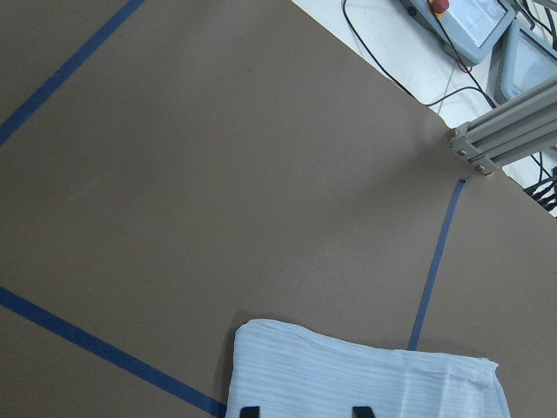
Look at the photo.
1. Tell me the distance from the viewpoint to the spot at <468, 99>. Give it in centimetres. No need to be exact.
72 centimetres
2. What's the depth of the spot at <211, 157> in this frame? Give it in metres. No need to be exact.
0.36 metres
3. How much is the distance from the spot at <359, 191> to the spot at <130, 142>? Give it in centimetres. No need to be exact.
23 centimetres
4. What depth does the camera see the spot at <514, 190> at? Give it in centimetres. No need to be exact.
53 centimetres
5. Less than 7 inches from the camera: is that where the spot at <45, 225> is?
no
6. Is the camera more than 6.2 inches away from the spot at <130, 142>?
yes
